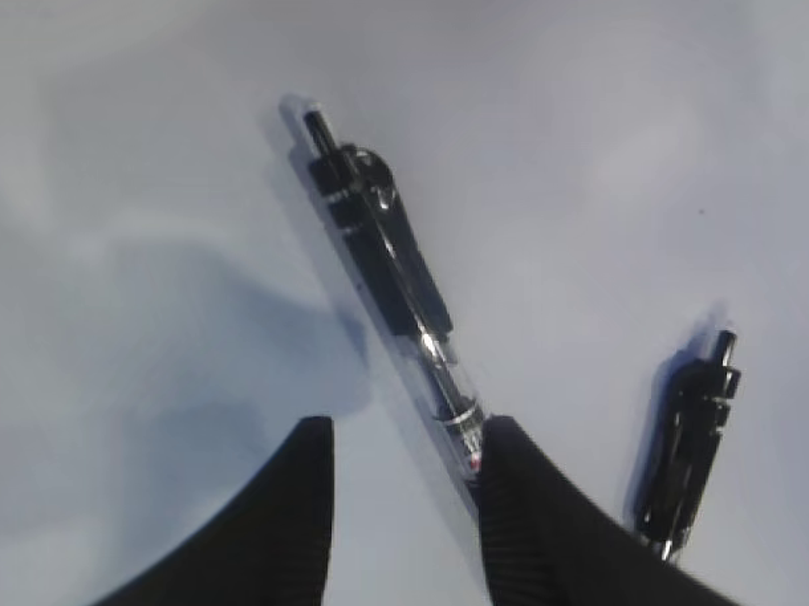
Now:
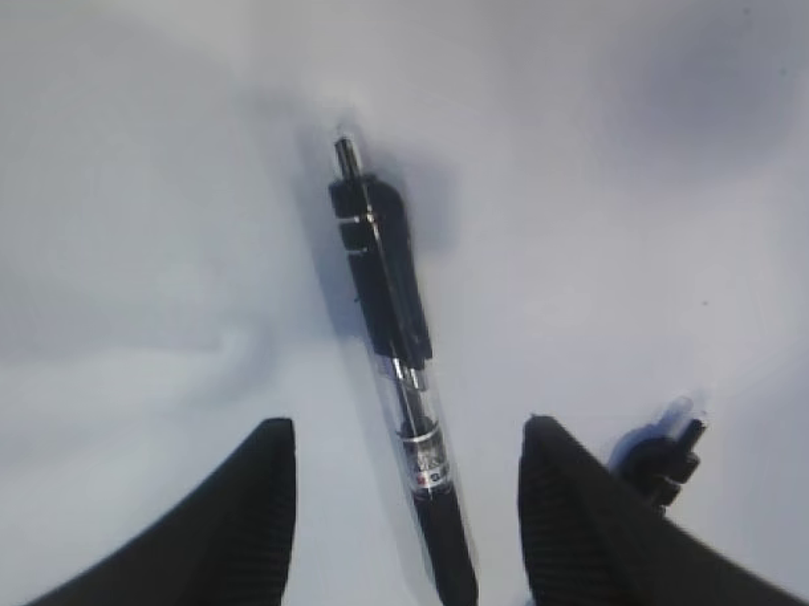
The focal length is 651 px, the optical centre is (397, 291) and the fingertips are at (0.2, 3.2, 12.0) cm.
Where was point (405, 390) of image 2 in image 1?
[435, 369]
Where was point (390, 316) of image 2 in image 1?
[399, 294]
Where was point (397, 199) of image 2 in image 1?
[382, 166]
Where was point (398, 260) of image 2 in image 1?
[396, 229]
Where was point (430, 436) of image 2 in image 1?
[471, 414]
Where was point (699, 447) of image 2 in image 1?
[732, 361]
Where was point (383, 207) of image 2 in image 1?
[369, 176]
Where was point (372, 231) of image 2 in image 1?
[363, 202]
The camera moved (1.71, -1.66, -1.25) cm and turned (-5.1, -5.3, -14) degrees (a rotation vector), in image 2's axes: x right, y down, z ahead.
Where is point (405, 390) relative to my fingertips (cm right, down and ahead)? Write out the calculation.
Match in image 1: (435, 369)
Lens distortion: small
Without the rotation = (435, 369) rotated by (5.1, 5.3, 14) degrees = (482, 326)
Shift in x = 482 - 405 = 77 px
Pixels from centre = 482 - 397 = 85 px
Depth = (focal length · move right - pixels from centre · move ahead) / shift = (651 · 1.71 - 85 · (-1.25)) / 77 = (1113.21 - (-106.25)) / 77 = 1219.46 / 77 = 15.8 cm
Right of the camera = (x - centre x) · depth / focal length = (405 - 397) · 15.8 / 651 = 0.2 cm
Down from the camera = (y - centre y) · depth / focal length = (390 - 291) · 15.8 / 651 = 2.4 cm
From the fingertips = (right, down, depth) - fingertips = (0.2, 2.4, 15.8) - (0.2, 3.2, 12.0) = (0.0, -0.8, 3.8) cm
Is that point where the fingertips would close? no
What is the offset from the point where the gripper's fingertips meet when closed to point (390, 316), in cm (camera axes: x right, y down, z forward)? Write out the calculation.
Match in image 1: (399, 294)
Lens distortion: small
Without the rotation = (399, 294) rotated by (5.1, 5.3, 14) degrees = (465, 244)
Shift in x = 465 - 390 = 75 px
Pixels from centre = 465 - 397 = 68 px
Depth = (focal length · move right - pixels from centre · move ahead) / shift = (651 · 1.71 - 68 · (-1.25)) / 75 = (1113.21 - (-85)) / 75 = 1198.21 / 75 = 16.0 cm
Right of the camera = (x - centre x) · depth / focal length = (390 - 397) · 16.0 / 651 = -0.2 cm
Down from the camera = (y - centre y) · depth / focal length = (316 - 291) · 16.0 / 651 = 0.6 cm
From the fingertips = (right, down, depth) - fingertips = (-0.2, 0.6, 16.0) - (0.2, 3.2, 12.0) = (-0.4, -2.6, 4.0) cm
Is that point where the fingertips would close? no
